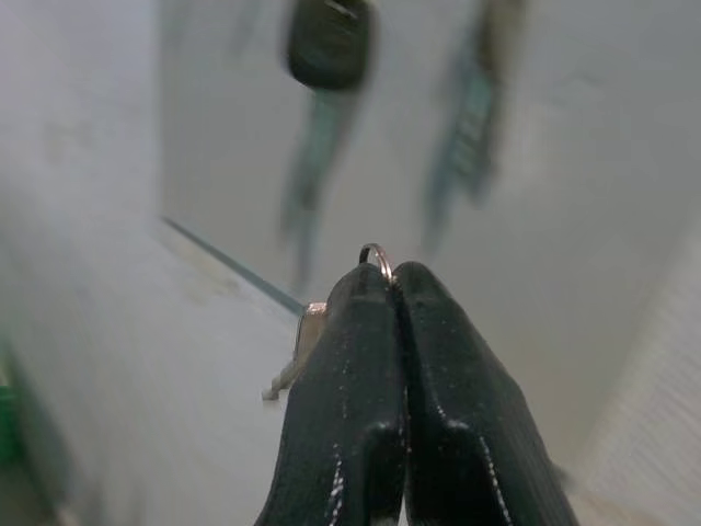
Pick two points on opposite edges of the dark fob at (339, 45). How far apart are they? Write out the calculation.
Real size ≈ 3.0 cm
Opposite edges: (288, 45), (370, 45)
Size in pixels = 370 - 288 = 82 px
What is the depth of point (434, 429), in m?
0.058
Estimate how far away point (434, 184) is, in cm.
14.4
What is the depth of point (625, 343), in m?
0.118
